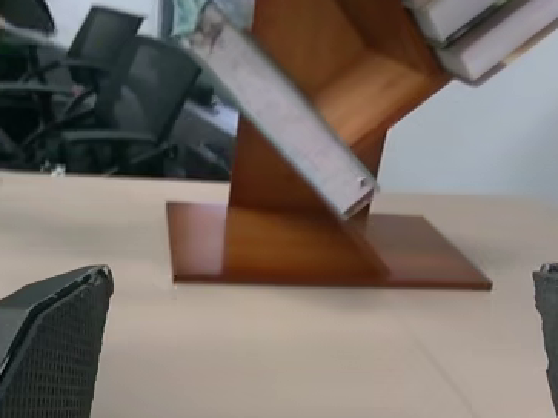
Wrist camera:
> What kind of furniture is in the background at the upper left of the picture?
Office chairs
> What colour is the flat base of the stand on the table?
Reddish brown
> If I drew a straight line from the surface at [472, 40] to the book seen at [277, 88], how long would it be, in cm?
A string stretched from the surface at [472, 40] to the book seen at [277, 88] would measure 14.8 centimetres.
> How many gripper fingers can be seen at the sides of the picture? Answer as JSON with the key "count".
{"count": 2}
